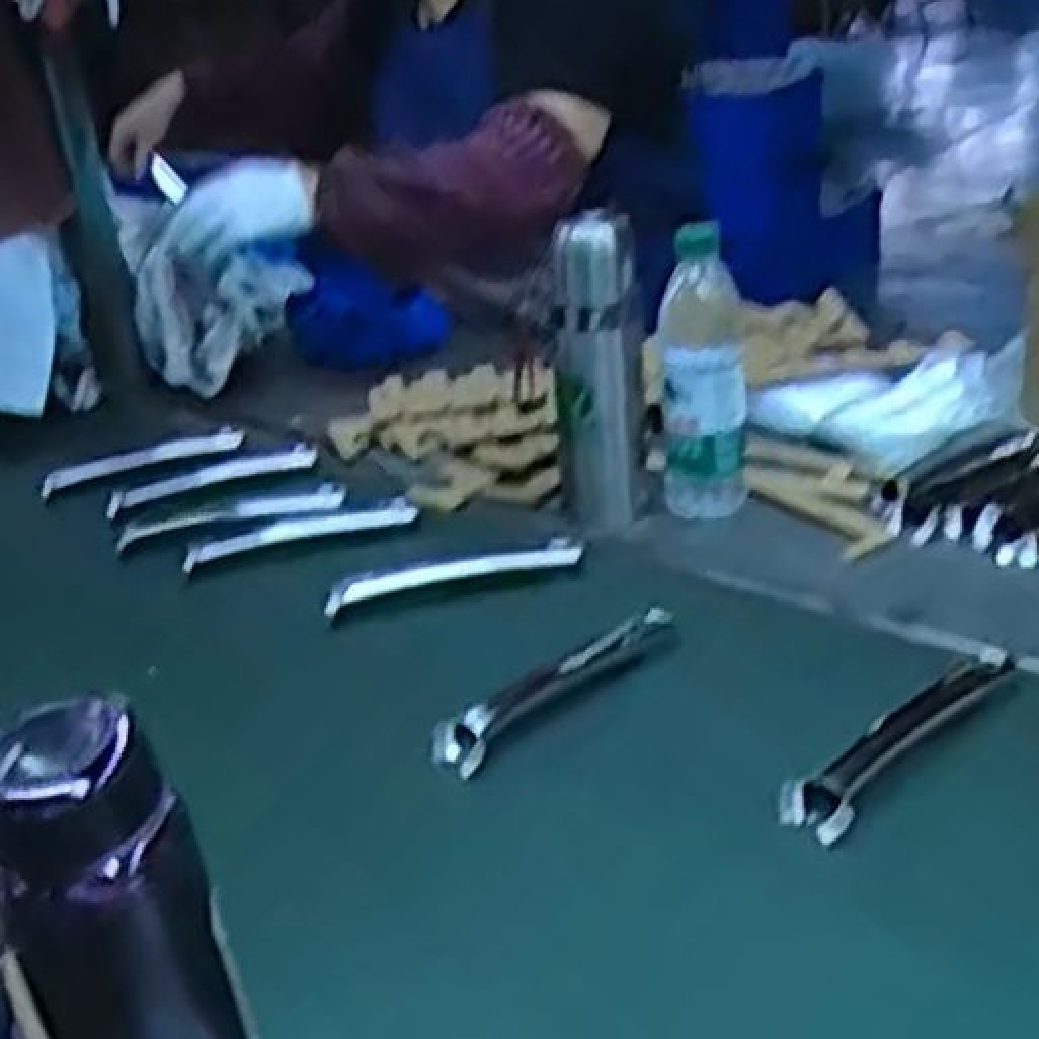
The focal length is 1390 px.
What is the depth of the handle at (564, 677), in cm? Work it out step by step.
Edge pixels: (434, 764), (659, 606)
Actual size ~ 17.7 cm
Size in the image = sqrt((659 - 434)**2 + (764 - 606)**2) = 275 px
Distance from the camera = focal length * actual size / size in the image = 1390 * 17.7 / 275 = 89.5 cm
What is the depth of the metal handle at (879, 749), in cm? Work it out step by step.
Edge pixels: (815, 839), (1004, 656)
Actual size ~ 15.2 cm
Size in the image = sqrt((1004 - 815)**2 + (839 - 656)**2) = 263 px
Distance from the camera = focal length * actual size / size in the image = 1390 * 15.2 / 263 = 80.3 cm
